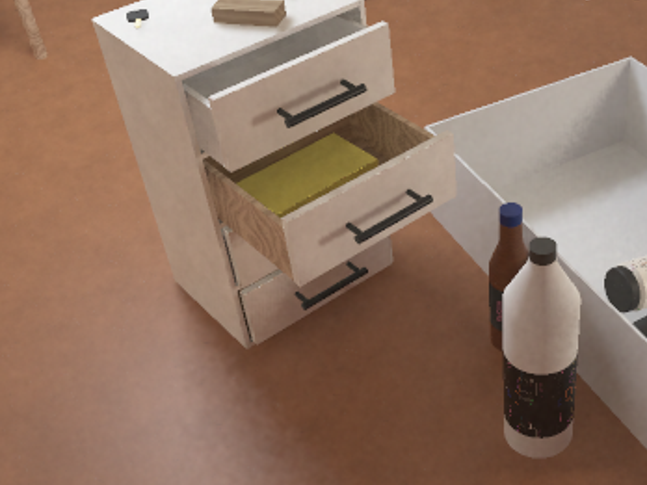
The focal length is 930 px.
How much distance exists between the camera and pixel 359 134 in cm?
132.2

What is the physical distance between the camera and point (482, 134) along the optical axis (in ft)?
4.910

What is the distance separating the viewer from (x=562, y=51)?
6.303 ft

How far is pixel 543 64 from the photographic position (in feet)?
6.195

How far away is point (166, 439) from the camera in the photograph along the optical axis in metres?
1.254

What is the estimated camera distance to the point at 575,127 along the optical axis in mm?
1571

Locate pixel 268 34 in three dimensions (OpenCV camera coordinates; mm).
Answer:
(-64, -250, 1143)

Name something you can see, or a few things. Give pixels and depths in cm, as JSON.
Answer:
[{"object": "bottle", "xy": [540, 353], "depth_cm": 102.2}, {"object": "block", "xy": [248, 12], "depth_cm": 115.6}]

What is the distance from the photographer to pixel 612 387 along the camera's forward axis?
115.4 cm

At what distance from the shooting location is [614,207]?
1496 millimetres
